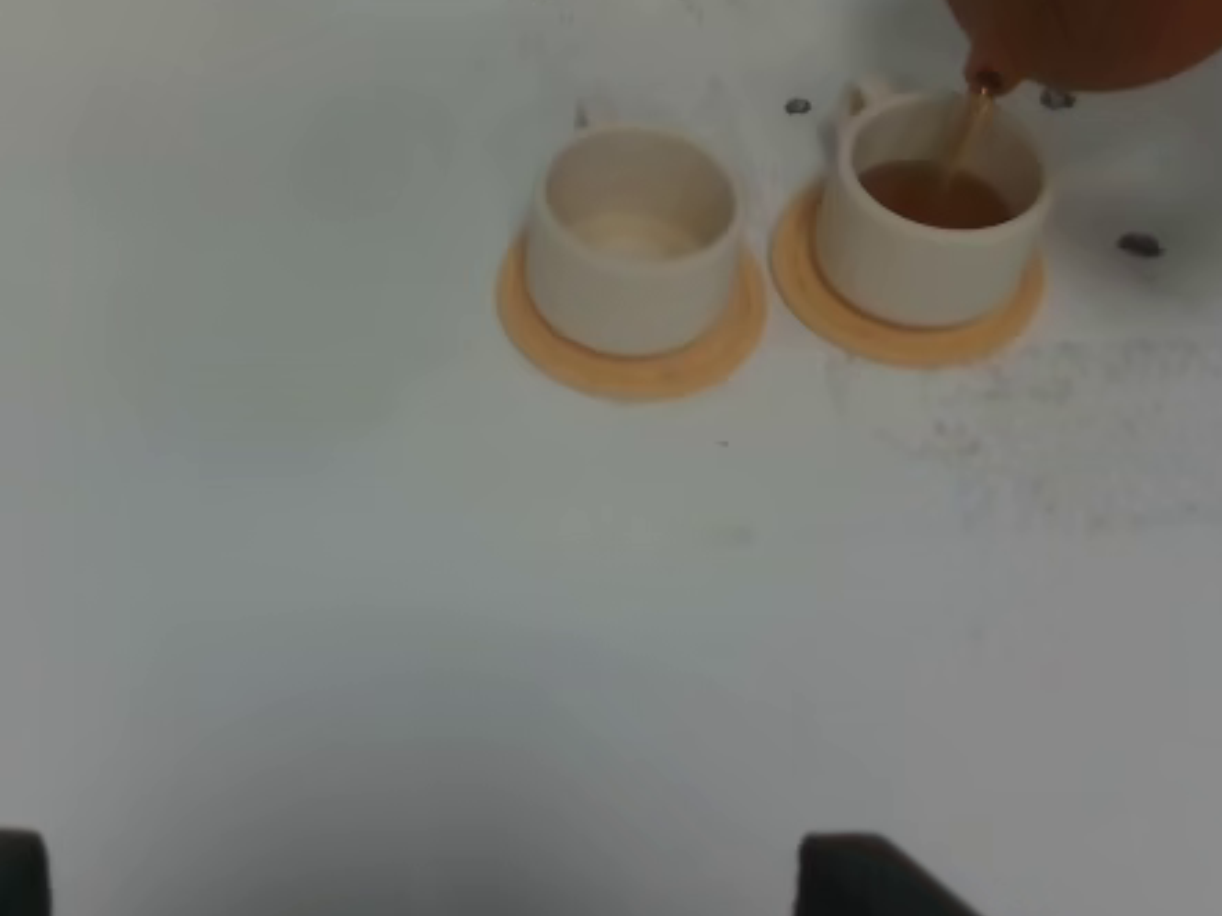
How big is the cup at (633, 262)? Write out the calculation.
Actual size ≈ 6.3 cm
Opposite edges: (633, 128), (633, 357)
Apparent size = 357 - 128 = 229 px
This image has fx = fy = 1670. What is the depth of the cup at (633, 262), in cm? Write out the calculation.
Distance from the camera = focal length * actual size / apparent size = 1670 * 6.3 / 229 = 45.9 cm
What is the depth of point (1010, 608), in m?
0.401
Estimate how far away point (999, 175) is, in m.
0.449
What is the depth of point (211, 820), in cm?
36.8
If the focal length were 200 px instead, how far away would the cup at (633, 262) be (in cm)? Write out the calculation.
Distance from the camera = focal length * actual size / apparent size = 200 * 6.3 / 229 = 5.5 cm
